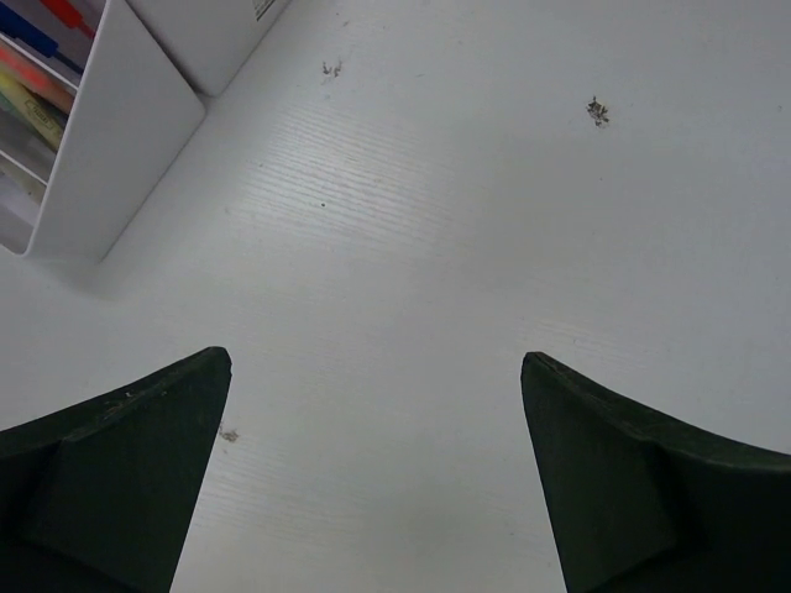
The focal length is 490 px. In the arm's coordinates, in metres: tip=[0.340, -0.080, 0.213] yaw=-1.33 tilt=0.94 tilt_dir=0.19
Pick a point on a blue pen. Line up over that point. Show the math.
Blue pen: at (26, 33)
Going straight down, the gripper lands at: (362, 344)
Gap right in the image ≈ -0.180 m
Gap up in the image ≈ 0.164 m
Image right, in the arm's axes = (cos(yaw), sin(yaw)) = (cos(-1.33), sin(-1.33)) = (0.238, -0.971)
Image up, in the arm's axes = (-sin(yaw), cos(yaw)) = (0.971, 0.238)
Move = gap right × image right + gap up × image up = -0.180 × (0.238, -0.971) + 0.164 × (0.971, 0.238) = (0.116, 0.214) m
Target = tip + move = (0.340, -0.080) + (0.116, 0.214) = (0.456, 0.134) m
Distance to move = √(0.116² + 0.214²) = 0.243 m
Lined up before moving (within 0.02 m)? 0.243 ≥ 0.02, so no
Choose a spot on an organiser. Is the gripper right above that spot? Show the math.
Organiser: at (136, 111)
Going straight down, the gripper lands at: (362, 344)
Gap right in the image ≈ -0.129 m
Gap up in the image ≈ 0.132 m
Image right, in the arm's axes = (cos(yaw), sin(yaw)) = (cos(-1.33), sin(-1.33)) = (0.238, -0.971)
Image up, in the arm's axes = (-sin(yaw), cos(yaw)) = (0.971, 0.238)
Move = gap right × image right + gap up × image up = -0.129 × (0.238, -0.971) + 0.132 × (0.971, 0.238) = (0.097, 0.157) m
Target = tip + move = (0.340, -0.080) + (0.097, 0.157) = (0.437, 0.077) m
Distance to move = √(0.097² + 0.157²) = 0.185 m
Lined up (within 0.02 m)? 0.185 ≥ 0.02, so no
